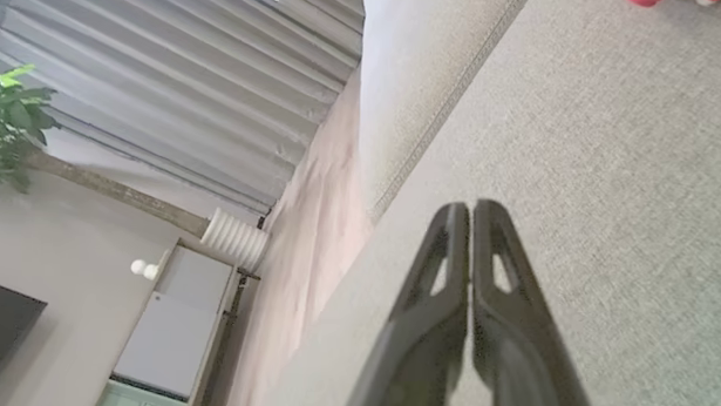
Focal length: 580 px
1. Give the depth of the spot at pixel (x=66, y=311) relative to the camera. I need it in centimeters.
Around 305.1 centimeters.
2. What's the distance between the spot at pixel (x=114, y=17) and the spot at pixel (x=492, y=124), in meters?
Approximately 3.942 meters.
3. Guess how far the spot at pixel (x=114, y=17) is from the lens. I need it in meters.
Approximately 3.780 meters.
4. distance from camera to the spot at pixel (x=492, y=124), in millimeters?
Around 333 millimeters.
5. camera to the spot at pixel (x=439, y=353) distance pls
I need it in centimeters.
The spot at pixel (x=439, y=353) sits about 7.4 centimeters away.
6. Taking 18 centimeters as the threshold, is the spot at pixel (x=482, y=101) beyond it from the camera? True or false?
true
